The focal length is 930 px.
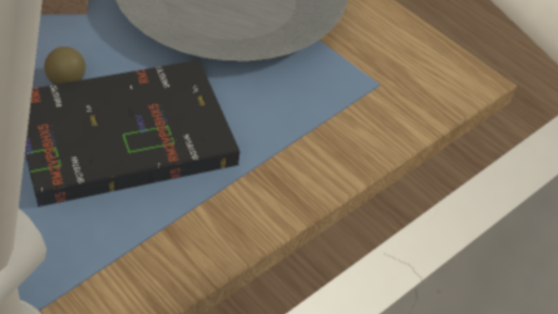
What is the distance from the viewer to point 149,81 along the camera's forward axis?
88.8 centimetres

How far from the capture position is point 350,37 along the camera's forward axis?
0.996 metres

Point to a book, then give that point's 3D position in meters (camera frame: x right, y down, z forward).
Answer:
(126, 132), at (-0.139, -0.022, 0.840)

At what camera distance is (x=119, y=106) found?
0.861 metres

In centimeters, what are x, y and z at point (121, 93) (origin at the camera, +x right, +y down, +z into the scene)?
(-15.0, -6.0, 87.2)

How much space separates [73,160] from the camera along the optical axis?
811mm

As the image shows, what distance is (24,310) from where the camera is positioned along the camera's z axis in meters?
0.691

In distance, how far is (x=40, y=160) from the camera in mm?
807

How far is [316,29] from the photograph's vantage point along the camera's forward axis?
0.966 m

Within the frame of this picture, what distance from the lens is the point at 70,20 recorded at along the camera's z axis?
96.5cm
